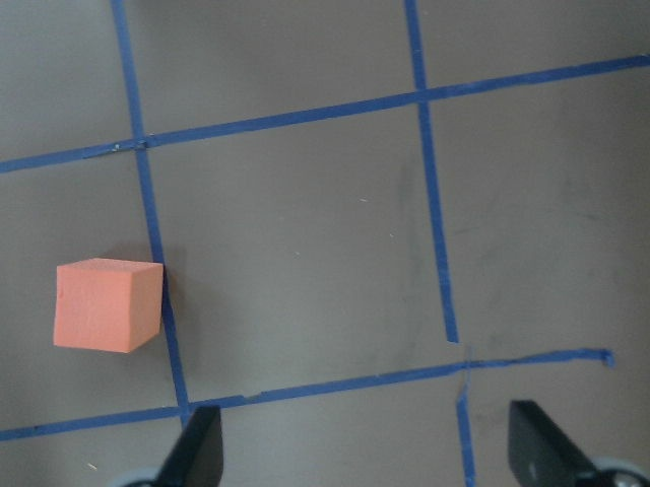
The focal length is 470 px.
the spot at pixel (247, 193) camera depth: 40.1 centimetres
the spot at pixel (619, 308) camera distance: 40.1 centimetres
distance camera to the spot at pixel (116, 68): 39.6 centimetres
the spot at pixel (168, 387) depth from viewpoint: 41.7 centimetres
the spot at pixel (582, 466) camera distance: 11.0 centimetres
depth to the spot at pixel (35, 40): 39.6 centimetres
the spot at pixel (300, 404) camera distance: 41.5 centimetres
